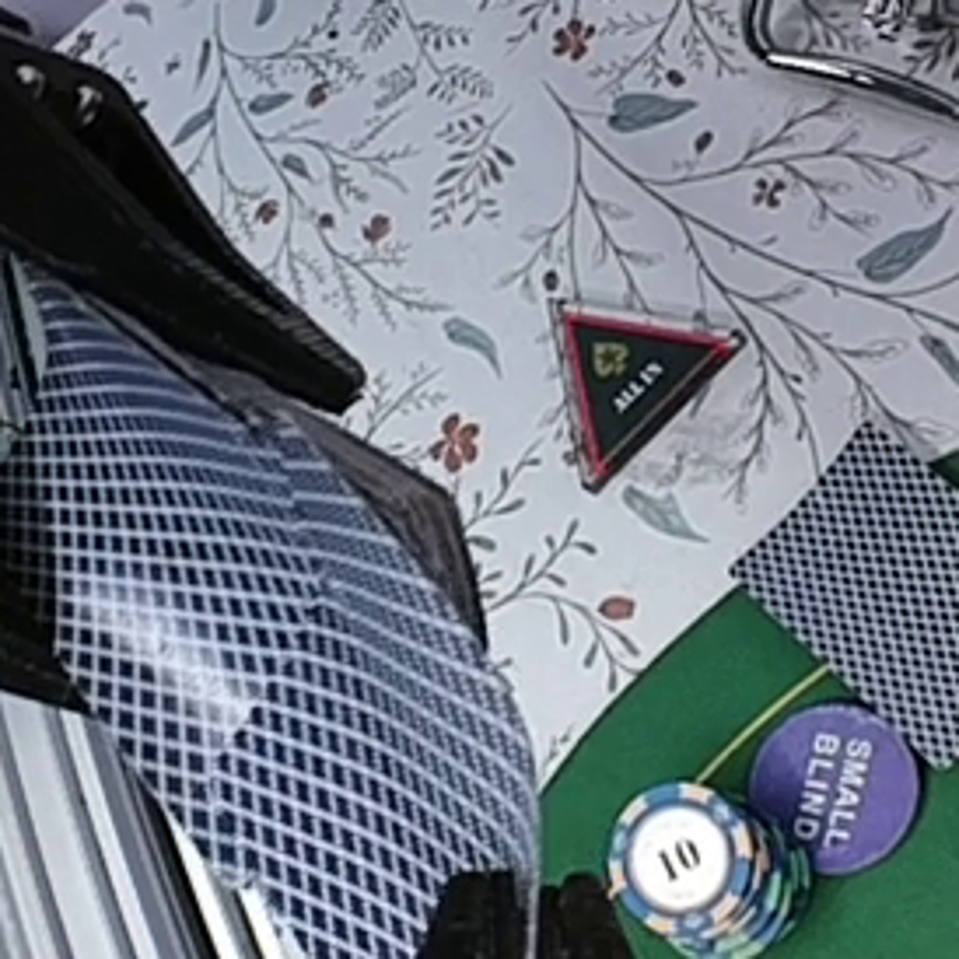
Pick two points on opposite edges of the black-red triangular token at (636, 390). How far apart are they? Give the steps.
Actual size ≈ 4.7 cm
Edge pixels: (624, 465), (648, 323)
Size in the image = √((648 - 624)² + (465 - 323)²) = 144 px
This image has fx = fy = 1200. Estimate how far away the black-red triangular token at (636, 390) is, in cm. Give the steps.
Depth = focal length · actual size / size in the image = 1200 · 4.7 / 144 = 39.2 cm
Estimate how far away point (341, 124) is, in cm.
48.3
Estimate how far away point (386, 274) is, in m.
0.440
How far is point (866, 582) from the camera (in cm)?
31.8
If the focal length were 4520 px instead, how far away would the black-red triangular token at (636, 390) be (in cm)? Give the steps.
Depth = focal length · actual size / size in the image = 4520 · 4.7 / 144 = 147.5 cm
